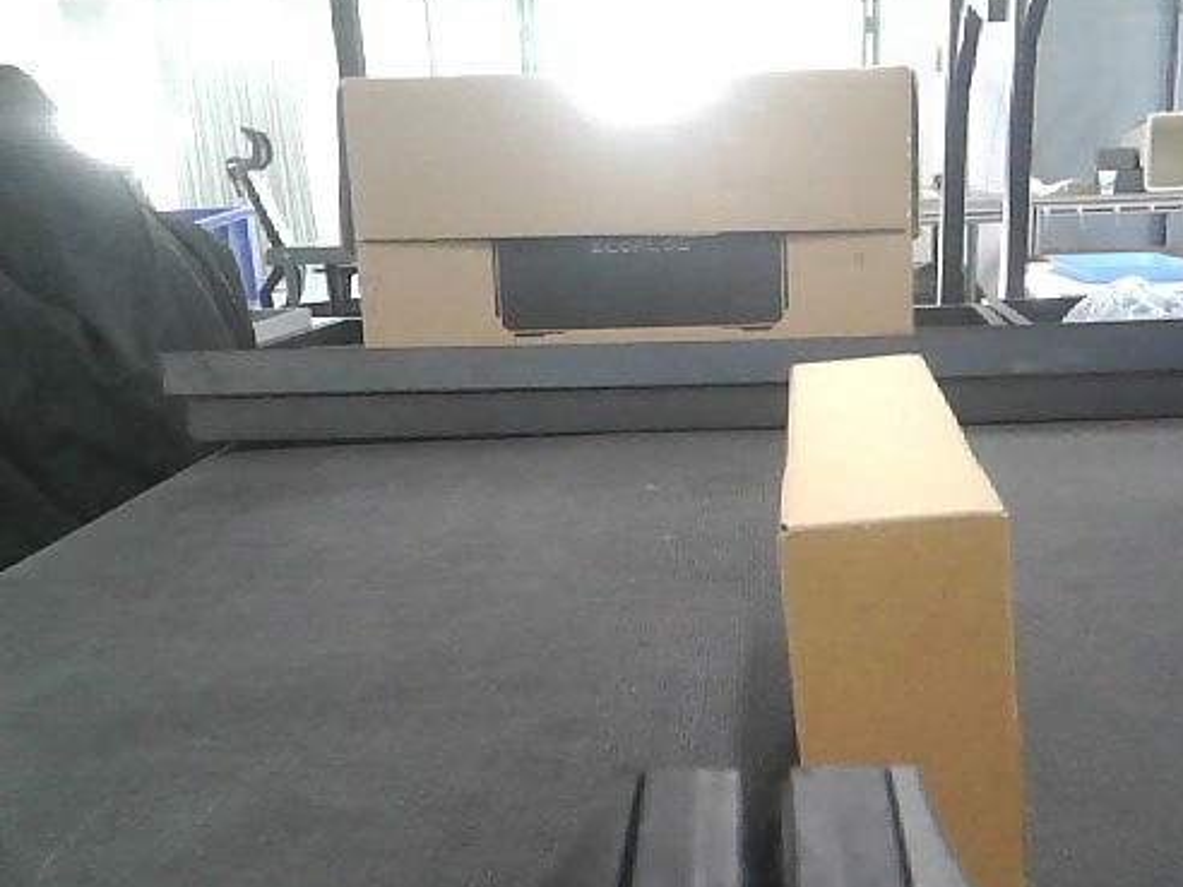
Next: overall length of the large cardboard box.
~47.1 cm
Is the large cardboard box's width bigger than 40 cm? Reply YES or NO.
NO
how far away is the large cardboard box from the camera in this shot
~100.1 cm
